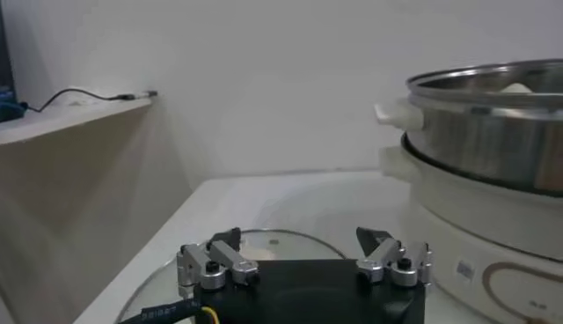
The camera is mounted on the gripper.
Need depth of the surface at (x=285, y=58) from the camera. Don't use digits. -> sixty centimetres
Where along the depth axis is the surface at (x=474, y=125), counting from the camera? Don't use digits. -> twenty-three centimetres
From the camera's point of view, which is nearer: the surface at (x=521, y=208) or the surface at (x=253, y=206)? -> the surface at (x=521, y=208)
